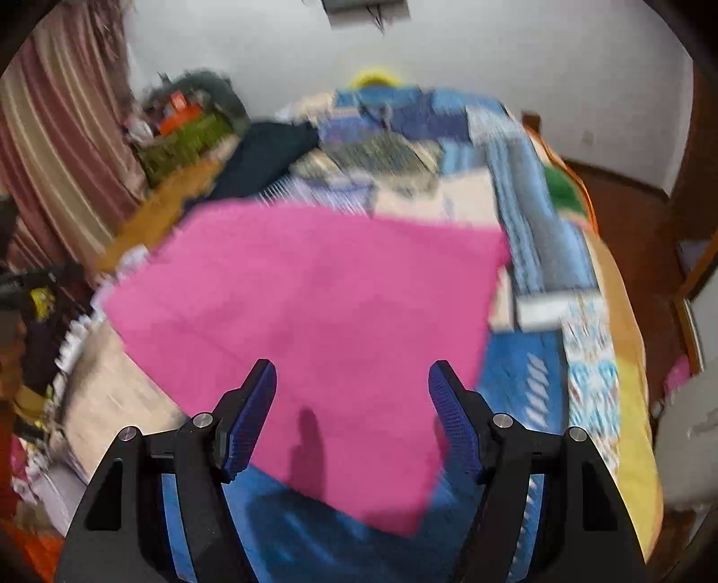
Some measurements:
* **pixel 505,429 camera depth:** 6.6 cm
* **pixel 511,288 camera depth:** 21.7 cm
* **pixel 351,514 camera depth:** 11.9 cm
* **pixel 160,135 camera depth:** 115.5 cm
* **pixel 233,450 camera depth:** 6.5 cm
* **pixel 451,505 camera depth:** 11.9 cm
